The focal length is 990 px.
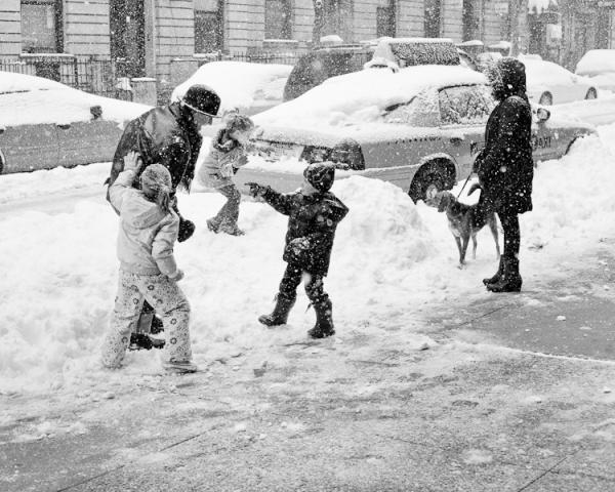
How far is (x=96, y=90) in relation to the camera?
28.9 m

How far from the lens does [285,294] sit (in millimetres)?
6664

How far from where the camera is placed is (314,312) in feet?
23.5

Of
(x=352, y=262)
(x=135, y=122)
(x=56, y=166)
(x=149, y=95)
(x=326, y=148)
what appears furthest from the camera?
(x=149, y=95)

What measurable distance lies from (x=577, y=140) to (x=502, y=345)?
6.95m

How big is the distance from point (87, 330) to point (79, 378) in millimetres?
637

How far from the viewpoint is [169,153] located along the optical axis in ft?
20.0

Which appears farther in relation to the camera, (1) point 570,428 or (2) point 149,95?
(2) point 149,95

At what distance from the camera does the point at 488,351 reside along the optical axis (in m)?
6.21

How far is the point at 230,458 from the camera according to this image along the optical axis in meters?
4.58

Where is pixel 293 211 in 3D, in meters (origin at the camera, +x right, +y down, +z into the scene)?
(-0.09, -0.23, 6.59)

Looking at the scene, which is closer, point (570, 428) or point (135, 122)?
point (570, 428)

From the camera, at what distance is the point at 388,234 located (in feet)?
27.7

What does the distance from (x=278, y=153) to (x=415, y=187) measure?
1533mm

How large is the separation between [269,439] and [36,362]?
173 centimetres

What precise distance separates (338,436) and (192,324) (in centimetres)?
202

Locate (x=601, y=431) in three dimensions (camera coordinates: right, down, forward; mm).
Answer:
(1426, 899, 4832)

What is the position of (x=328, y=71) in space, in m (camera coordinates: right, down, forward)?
(0.35, -2.92, 16.61)

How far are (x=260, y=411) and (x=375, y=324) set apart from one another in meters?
1.84

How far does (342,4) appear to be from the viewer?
38.5 meters

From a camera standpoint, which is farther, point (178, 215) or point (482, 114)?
point (482, 114)

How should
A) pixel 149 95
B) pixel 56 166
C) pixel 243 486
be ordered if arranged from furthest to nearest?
pixel 149 95, pixel 56 166, pixel 243 486

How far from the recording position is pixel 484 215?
8.38 metres
